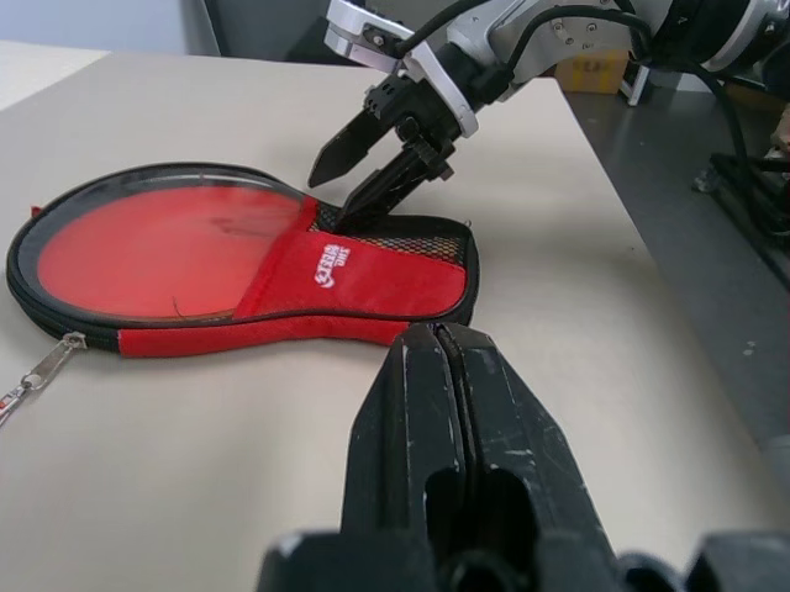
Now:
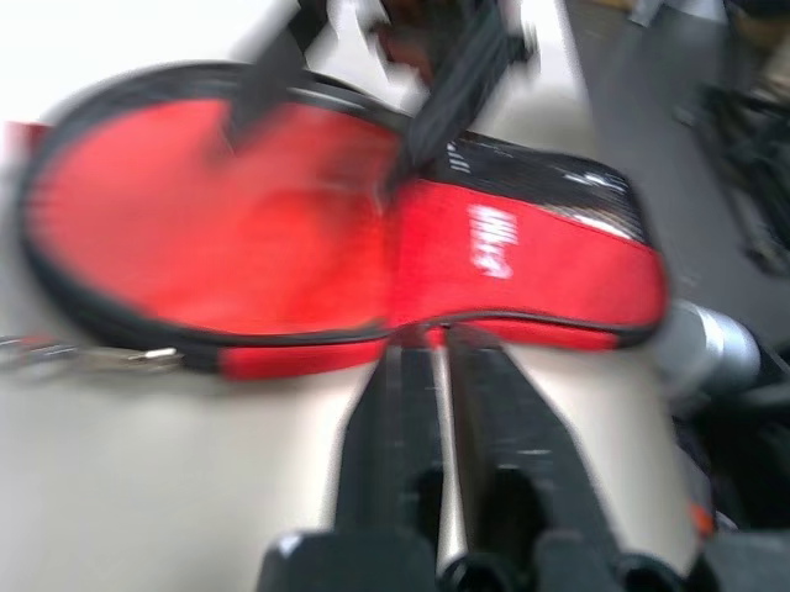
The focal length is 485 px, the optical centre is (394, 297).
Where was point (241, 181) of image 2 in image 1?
hidden
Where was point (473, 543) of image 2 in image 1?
on the gripper
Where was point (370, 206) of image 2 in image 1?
hidden
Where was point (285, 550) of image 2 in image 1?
on the gripper
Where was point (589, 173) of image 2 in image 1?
moved
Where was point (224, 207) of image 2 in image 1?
hidden
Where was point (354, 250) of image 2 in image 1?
hidden
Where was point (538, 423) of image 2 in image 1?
on the gripper
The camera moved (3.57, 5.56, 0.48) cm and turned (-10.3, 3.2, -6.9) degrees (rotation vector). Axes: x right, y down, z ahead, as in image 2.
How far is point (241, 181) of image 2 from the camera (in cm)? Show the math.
In image 1: hidden, so can't triangulate
Depth ~ 19.3 cm
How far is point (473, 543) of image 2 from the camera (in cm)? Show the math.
In image 1: it moves with the camera, so can't triangulate
Depth ~ 7.0 cm
